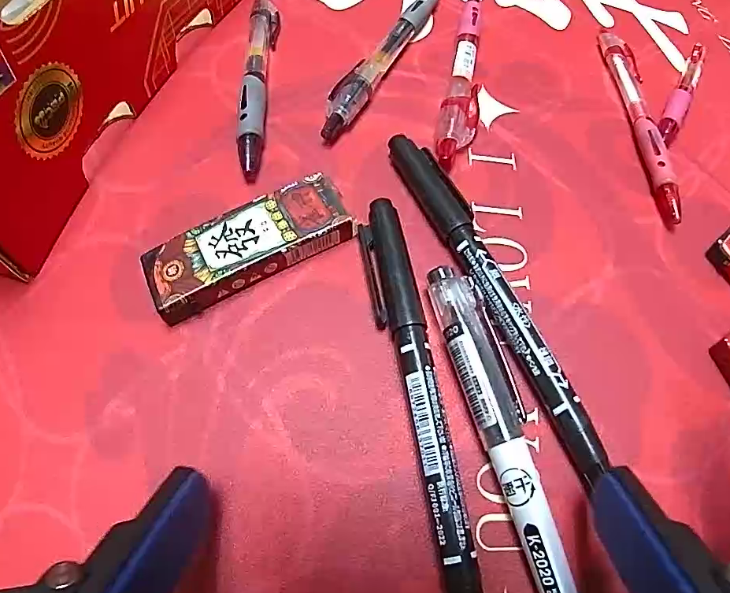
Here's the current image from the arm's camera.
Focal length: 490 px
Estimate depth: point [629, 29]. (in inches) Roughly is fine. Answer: That's 9 in.
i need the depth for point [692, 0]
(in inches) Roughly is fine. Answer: It's roughly 11 in from the lens.
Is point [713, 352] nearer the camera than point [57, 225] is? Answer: Yes.
